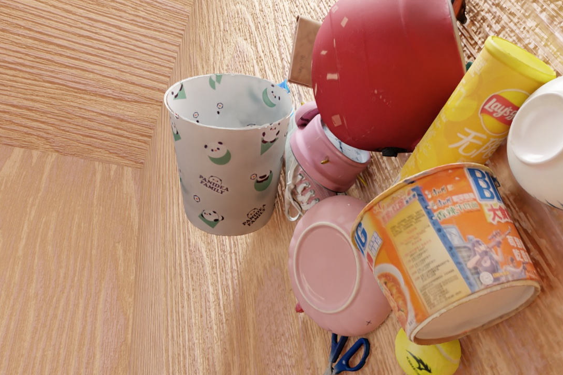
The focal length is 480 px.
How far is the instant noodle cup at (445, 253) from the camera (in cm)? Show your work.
Opposite edges: (407, 177), (475, 330)
Physical span ≈ 15.2 cm
Span in pixels = √((475 − 407)² + (330 − 177)²) = 167 px
Depth = focal length × physical span / span in pixels = 480 × 15.2 / 167 = 43.7 cm
